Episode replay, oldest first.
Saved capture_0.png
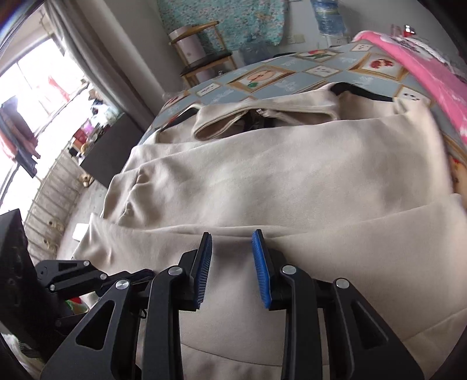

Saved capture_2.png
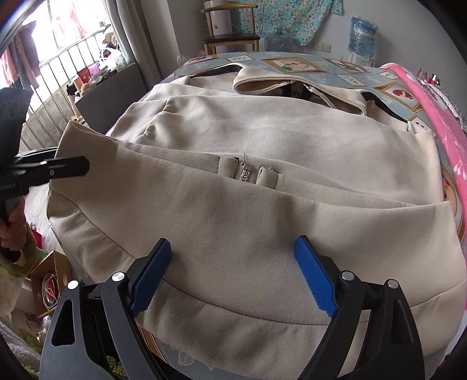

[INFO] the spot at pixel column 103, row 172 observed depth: 0.146 metres
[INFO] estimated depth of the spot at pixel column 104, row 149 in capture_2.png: 0.150 metres
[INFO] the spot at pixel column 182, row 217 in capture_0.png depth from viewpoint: 0.182 metres
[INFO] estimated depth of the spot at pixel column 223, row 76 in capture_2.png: 0.275 metres
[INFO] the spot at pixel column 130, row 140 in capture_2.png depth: 0.187 metres
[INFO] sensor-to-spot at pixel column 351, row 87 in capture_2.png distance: 0.267 metres
